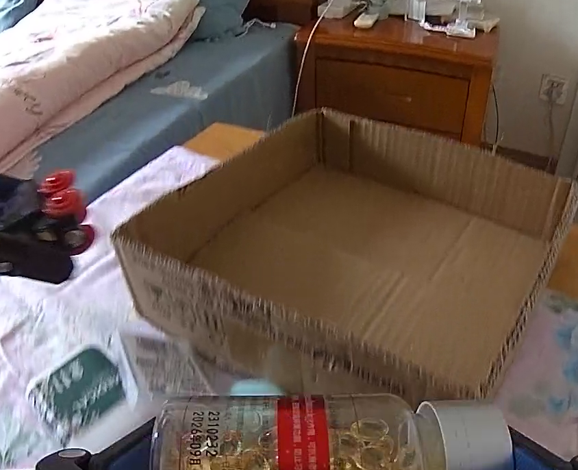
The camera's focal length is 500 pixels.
Q: From the camera, how far is pixel [166, 281]? Reply in plain English.
A: The camera is 30.6cm from pixel [166, 281].
Q: If you measured straight from pixel [285, 190] to pixel [166, 281] with a ruler, what would you get? Reply in plain English.
A: Around 18.7cm, point to point.
Q: For this image, determine the depth of pixel [369, 57]. Reply in plain English.
A: 113.3cm from the camera.
Q: depth from camera for pixel [285, 190]
Reply in plain English.
A: The depth is 46.5cm.
Q: Does pixel [290, 92] appear closer to the camera than pixel [486, 216] in this picture? Yes or no?
A: No.
